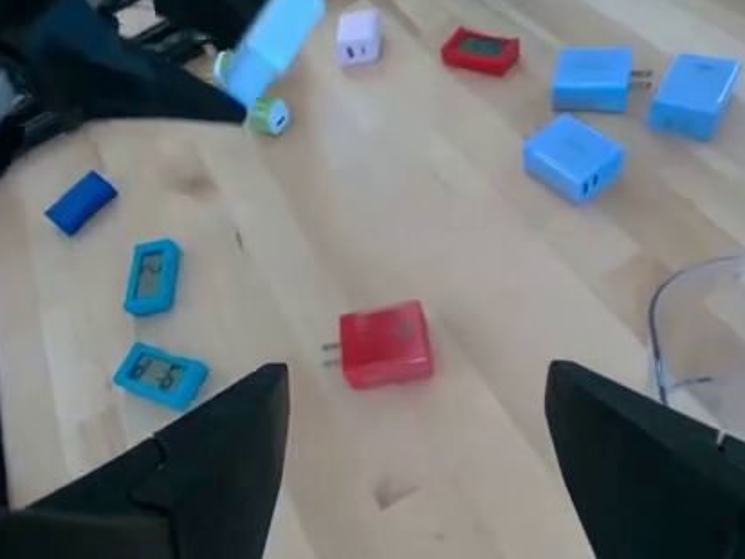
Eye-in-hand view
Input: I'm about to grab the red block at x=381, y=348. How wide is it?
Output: around 58 mm
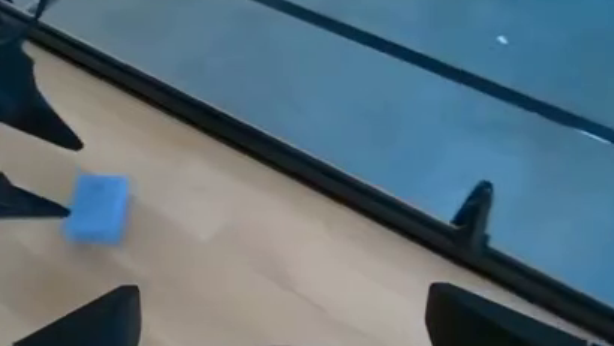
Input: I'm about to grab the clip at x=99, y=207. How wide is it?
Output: around 49 mm
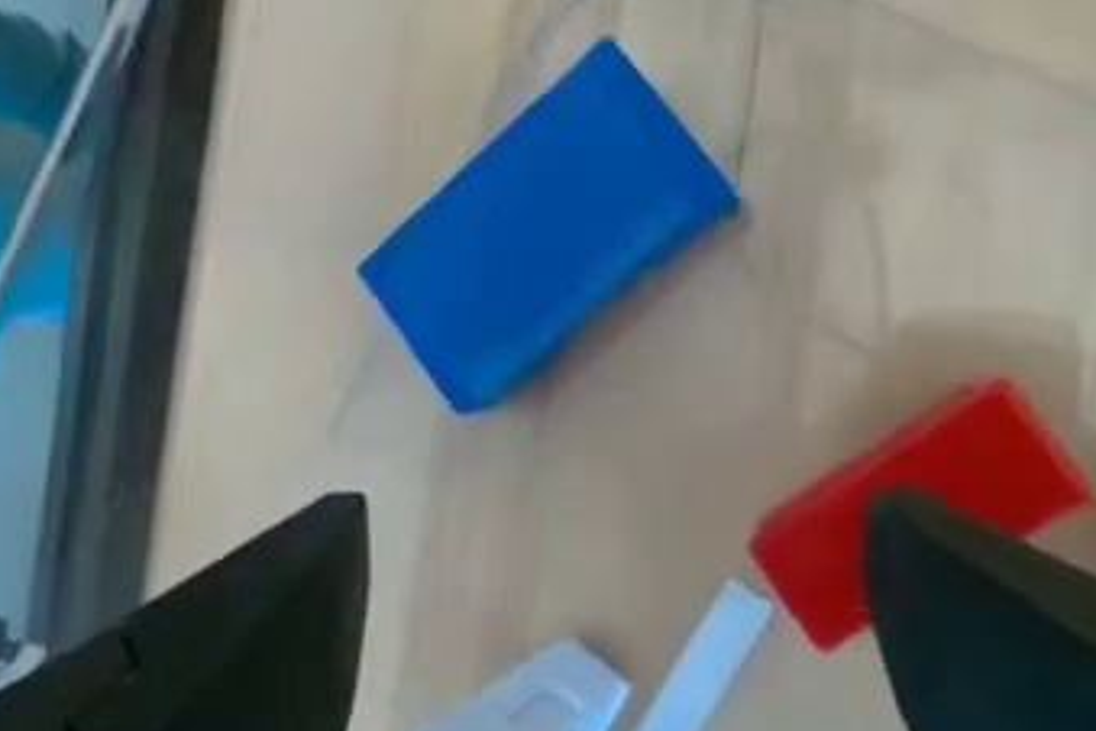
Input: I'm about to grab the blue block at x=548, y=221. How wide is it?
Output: around 36 mm
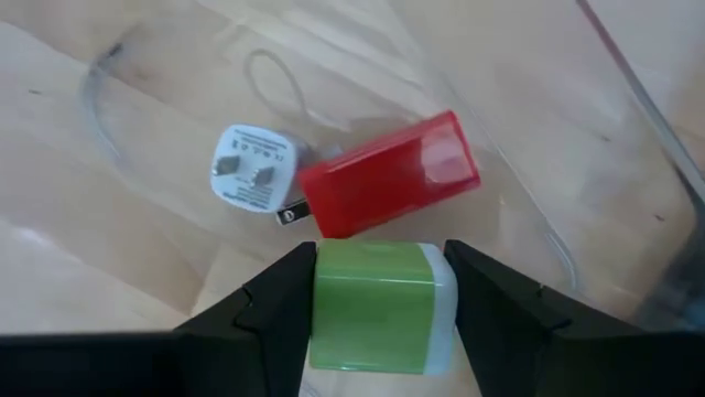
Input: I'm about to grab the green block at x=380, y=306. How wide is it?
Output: around 37 mm
